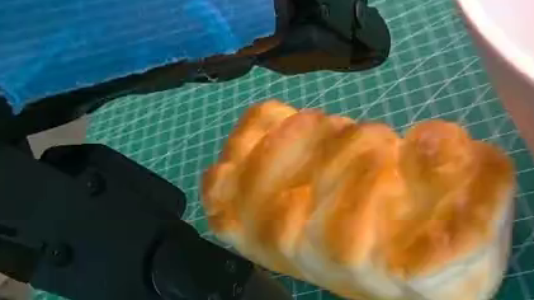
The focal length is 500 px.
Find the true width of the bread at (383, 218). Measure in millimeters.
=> 55 mm
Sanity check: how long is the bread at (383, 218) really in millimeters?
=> 102 mm
